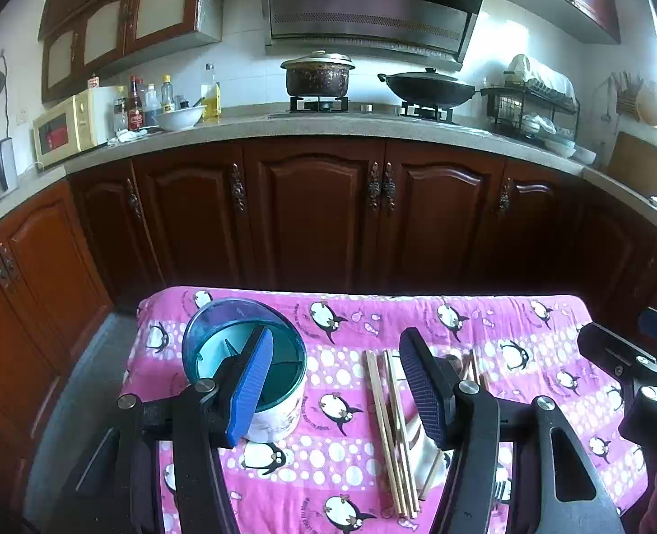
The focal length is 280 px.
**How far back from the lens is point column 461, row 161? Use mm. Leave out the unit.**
705

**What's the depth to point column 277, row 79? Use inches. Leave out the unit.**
40.2

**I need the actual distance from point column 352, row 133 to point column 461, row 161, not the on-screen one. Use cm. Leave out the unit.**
32.9

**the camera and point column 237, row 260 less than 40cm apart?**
no

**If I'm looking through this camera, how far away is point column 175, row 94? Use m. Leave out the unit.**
1.014

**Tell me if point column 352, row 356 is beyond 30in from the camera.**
no

